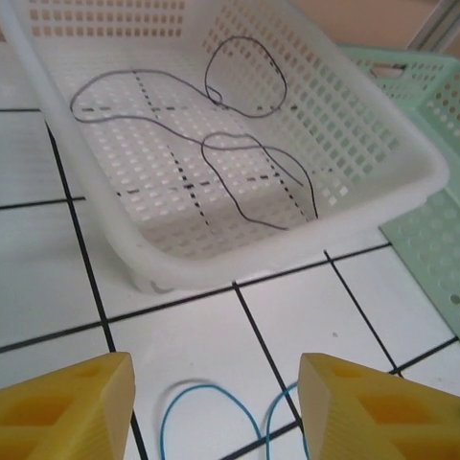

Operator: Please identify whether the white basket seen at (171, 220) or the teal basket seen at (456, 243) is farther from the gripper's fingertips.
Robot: the teal basket
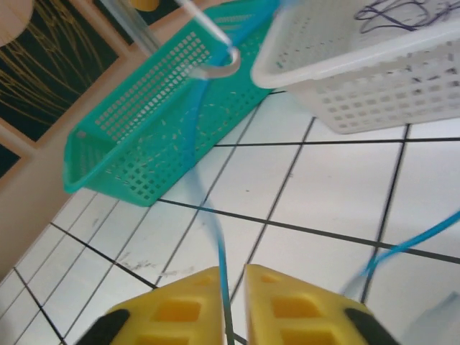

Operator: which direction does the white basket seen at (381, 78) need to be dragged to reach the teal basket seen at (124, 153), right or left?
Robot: left
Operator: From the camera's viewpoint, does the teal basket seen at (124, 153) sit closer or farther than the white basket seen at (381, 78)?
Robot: farther
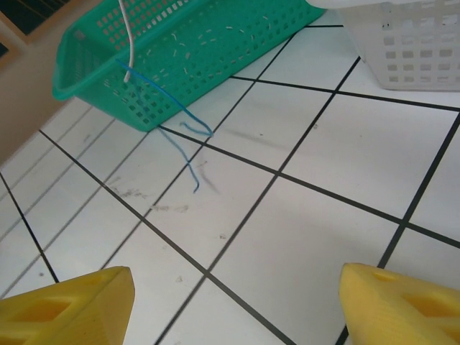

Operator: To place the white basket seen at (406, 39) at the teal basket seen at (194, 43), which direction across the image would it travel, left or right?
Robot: left
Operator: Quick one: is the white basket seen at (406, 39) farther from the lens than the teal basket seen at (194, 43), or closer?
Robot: closer
